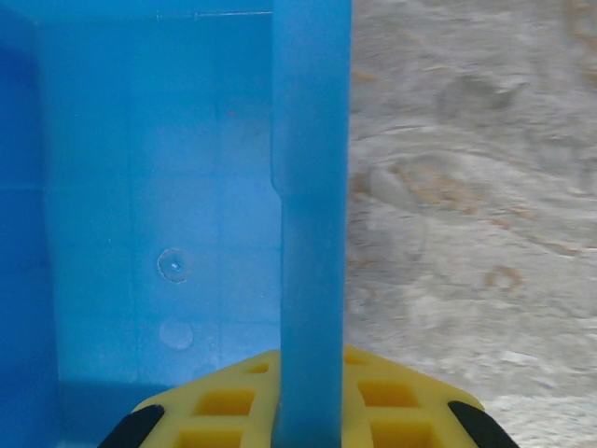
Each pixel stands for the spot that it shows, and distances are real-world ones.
**Between the spot at pixel (2, 236) and the spot at pixel (132, 242), how far is it? Answer in a sentence.**
The distance from the spot at pixel (132, 242) to the spot at pixel (2, 236) is 4.8 centimetres.

**Between the spot at pixel (582, 31) and the spot at pixel (526, 286), how far is it? Answer in a sentence.**
The distance from the spot at pixel (526, 286) to the spot at pixel (582, 31) is 10.6 centimetres.

**Between the spot at pixel (7, 250) and the spot at pixel (33, 105), how far is it? Answer in a sentence.**
The distance from the spot at pixel (33, 105) to the spot at pixel (7, 250) is 6.2 centimetres.

**Estimate the distance between the camera and the spot at pixel (7, 250). Answer in a sentence.**
The spot at pixel (7, 250) has a depth from the camera of 14.5 centimetres.

**Estimate the camera's range to the spot at pixel (132, 242). Answer in a sentence.**
The estimated depth of the spot at pixel (132, 242) from the camera is 15.9 centimetres.

**Could you estimate how far the spot at pixel (526, 286) is from the camera? Answer in a sentence.**
The estimated depth of the spot at pixel (526, 286) from the camera is 15.7 centimetres.

**Estimate the camera's range to the spot at pixel (33, 105). Answer in a sentence.**
From the look of it, the spot at pixel (33, 105) is 15.5 centimetres from the camera.

**What's the depth of the spot at pixel (352, 241) in this frame? Answer in a sentence.**
In this image, the depth of the spot at pixel (352, 241) is roughly 16.3 centimetres.

